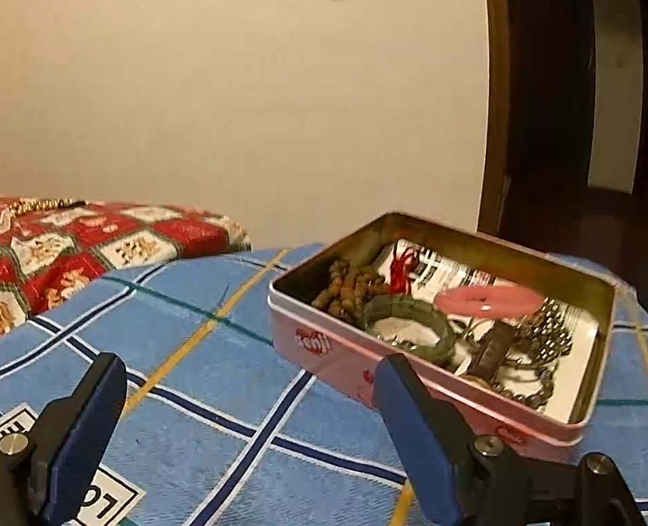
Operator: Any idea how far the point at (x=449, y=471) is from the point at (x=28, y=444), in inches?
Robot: 3in
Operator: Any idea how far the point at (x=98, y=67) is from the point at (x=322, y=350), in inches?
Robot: 62in
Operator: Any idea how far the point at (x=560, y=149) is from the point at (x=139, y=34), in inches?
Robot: 103in
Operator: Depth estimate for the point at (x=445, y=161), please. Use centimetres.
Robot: 124cm
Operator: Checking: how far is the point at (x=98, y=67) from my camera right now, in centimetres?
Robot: 130cm
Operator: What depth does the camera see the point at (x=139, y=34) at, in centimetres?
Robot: 122cm
